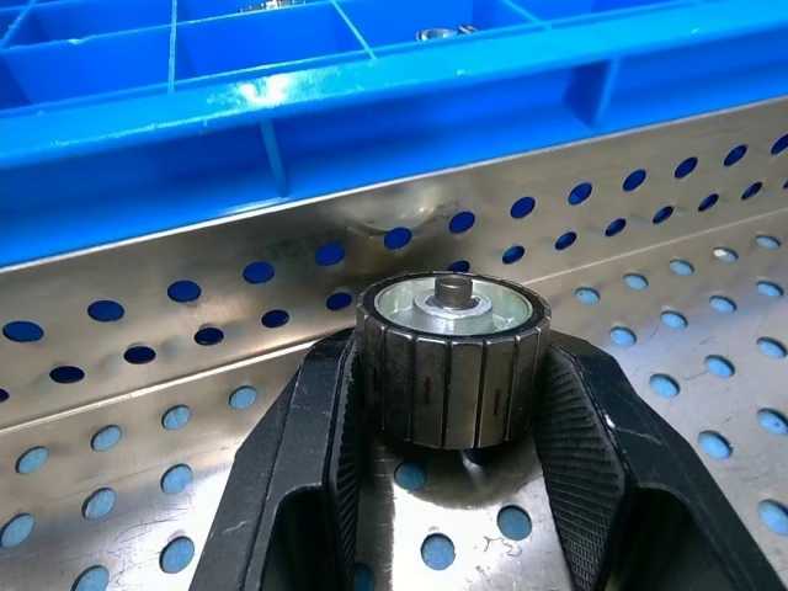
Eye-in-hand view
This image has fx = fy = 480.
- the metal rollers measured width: 0.030 metres
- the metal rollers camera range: 0.076 metres
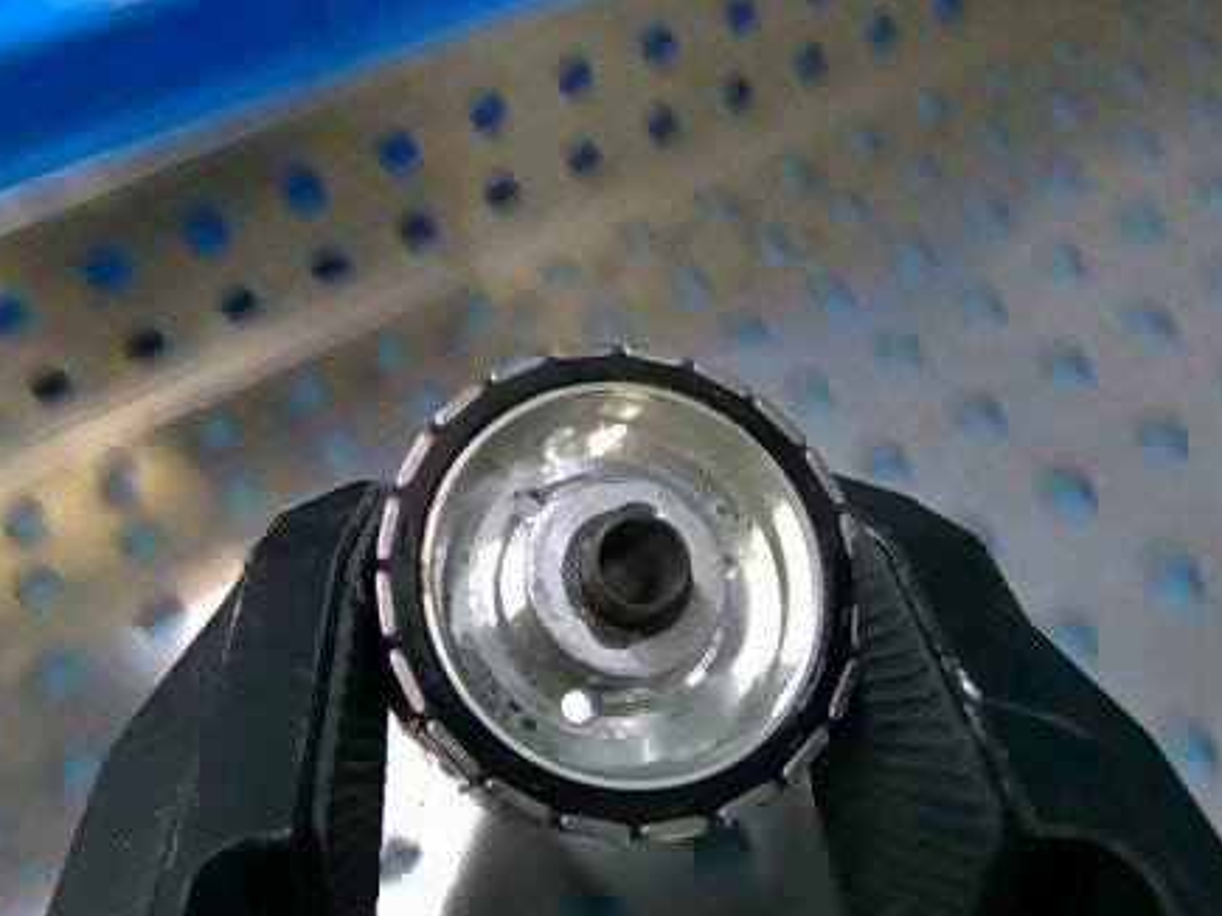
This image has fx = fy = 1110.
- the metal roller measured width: 0.035 metres
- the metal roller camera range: 0.082 metres
